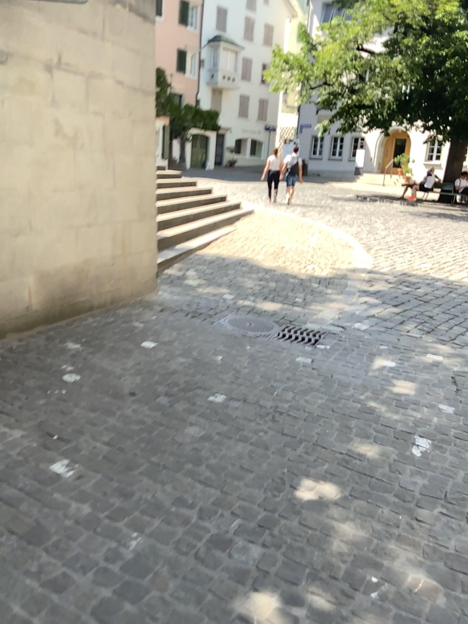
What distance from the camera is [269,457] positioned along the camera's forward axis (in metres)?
2.80

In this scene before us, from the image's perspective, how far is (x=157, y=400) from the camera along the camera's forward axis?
3285 millimetres

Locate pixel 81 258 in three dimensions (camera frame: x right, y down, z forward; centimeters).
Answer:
(-123, -43, 466)

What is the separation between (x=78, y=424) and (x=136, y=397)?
455 mm

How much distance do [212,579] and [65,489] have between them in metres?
0.75

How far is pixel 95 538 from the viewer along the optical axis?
2094 mm

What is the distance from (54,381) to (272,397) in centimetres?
129

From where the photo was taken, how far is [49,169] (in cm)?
418

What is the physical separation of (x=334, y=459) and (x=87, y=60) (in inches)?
138

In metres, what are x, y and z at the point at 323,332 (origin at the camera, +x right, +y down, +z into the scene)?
(0.77, 0.17, 4.96)

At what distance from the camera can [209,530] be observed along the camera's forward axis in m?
2.21

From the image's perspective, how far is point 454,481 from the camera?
8.98 ft

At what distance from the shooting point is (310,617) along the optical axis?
1.84 meters

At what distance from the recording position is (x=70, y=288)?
457cm

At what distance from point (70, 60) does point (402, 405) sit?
3.38 metres

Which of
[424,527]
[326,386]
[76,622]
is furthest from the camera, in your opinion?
[326,386]

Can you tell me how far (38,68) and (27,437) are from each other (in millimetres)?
2593

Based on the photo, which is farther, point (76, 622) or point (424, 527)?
point (424, 527)

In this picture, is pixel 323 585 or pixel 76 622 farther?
pixel 323 585

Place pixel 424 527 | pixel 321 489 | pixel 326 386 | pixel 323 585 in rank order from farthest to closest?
pixel 326 386 → pixel 321 489 → pixel 424 527 → pixel 323 585

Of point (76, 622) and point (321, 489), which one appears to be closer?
point (76, 622)

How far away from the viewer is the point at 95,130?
4.67 metres

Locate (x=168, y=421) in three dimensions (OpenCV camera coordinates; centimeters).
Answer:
(-34, 58, 304)
